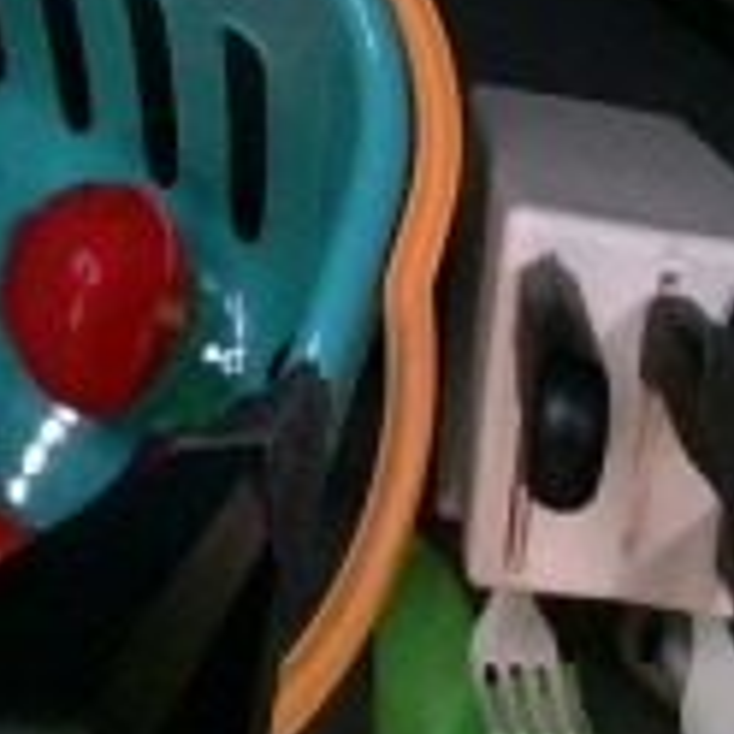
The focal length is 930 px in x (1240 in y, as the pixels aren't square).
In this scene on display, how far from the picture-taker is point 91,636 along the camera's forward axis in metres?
0.082

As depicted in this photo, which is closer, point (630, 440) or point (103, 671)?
point (103, 671)

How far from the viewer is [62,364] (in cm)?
29.1

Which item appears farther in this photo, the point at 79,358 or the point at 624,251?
the point at 79,358

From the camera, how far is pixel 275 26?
9.59 inches

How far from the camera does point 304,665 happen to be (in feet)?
0.675

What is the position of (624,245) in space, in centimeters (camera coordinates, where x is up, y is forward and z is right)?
(2.0, 19.5, 5.5)

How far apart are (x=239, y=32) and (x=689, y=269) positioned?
13.3cm

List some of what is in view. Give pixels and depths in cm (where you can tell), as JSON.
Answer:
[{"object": "white plastic spoon", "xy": [725, 731]}, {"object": "black rounded handle", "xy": [583, 405], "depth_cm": 14.5}, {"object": "white box-shaped utensil holder", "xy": [654, 227]}]

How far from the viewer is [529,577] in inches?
8.44

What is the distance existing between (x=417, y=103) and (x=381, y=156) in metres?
0.015

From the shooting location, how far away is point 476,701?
1.020ft

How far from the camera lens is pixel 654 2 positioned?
372 mm

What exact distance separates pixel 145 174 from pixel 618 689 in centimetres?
21.7

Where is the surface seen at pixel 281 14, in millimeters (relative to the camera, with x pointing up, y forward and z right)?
(68, 238, -22)

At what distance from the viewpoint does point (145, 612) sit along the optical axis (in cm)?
8.5

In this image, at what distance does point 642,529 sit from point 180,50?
0.169 m

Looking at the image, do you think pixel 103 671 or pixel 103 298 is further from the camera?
pixel 103 298
